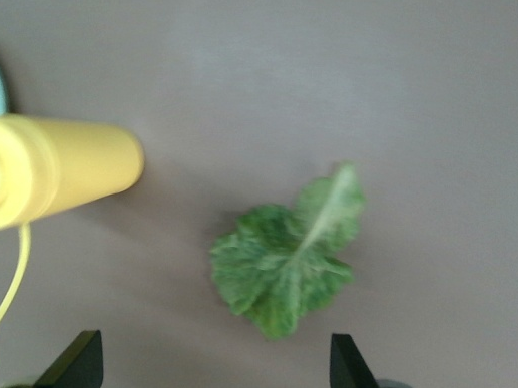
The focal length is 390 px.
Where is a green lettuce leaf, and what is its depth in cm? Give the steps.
Position in the image: (278, 273)
Opposite edges: (221, 296), (357, 227)
Span in pixels = √((357 − 221)² + (296 − 227)²) = 153 px
Physical span ≈ 14.2 cm
Distance = focal length × physical span / span in pixels = 390 × 14.2 / 153 = 36.2 cm
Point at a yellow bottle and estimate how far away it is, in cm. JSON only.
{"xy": [8, 170], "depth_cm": 20.1}
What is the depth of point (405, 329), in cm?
36.3
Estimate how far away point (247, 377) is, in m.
0.389
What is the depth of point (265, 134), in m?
0.350
